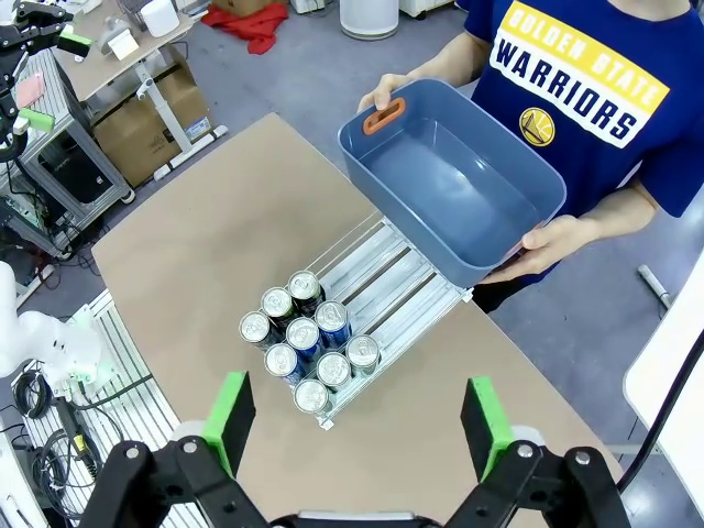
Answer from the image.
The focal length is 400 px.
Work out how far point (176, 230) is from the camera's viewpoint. 85.5cm.
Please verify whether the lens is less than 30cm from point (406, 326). Nope.
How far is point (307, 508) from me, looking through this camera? 63.0cm.
